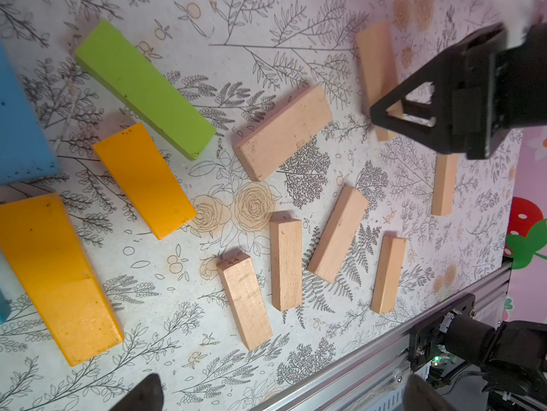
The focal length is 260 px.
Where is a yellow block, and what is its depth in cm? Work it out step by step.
Position in the image: (29, 226)
Edge pixels: (18, 201), (95, 355)
Apparent span = sqrt((95 - 18)^2 + (355 - 201)^2) = 172 px
Actual span: about 8.9 cm
Distance = focal length * actual span / apparent span = 260 * 8.9 / 172 = 13.5 cm
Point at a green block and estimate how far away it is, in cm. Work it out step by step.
Position in the image: (107, 55)
Edge pixels: (130, 108), (163, 75)
Apparent span = sqrt((163 - 130)^2 + (108 - 75)^2) = 47 px
Actual span: about 2.6 cm
Distance = focal length * actual span / apparent span = 260 * 2.6 / 47 = 14.4 cm
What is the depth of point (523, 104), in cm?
16.3
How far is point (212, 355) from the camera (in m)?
0.216
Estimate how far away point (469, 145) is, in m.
0.182
